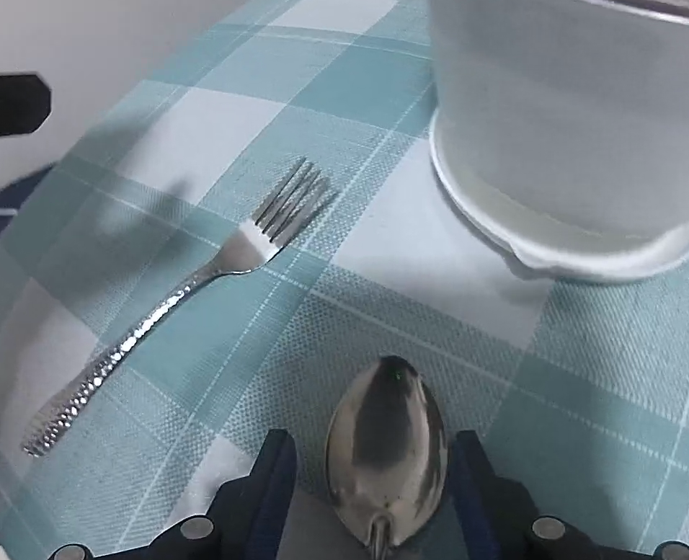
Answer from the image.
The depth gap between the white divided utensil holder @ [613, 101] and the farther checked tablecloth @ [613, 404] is 3.7 centimeters.
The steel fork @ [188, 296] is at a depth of 15.5 centimeters.
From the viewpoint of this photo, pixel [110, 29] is 74.5 centimeters away.
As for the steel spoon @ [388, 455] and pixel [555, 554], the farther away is the steel spoon @ [388, 455].
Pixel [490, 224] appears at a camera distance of 13.7 centimeters.
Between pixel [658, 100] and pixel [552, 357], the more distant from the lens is pixel [552, 357].
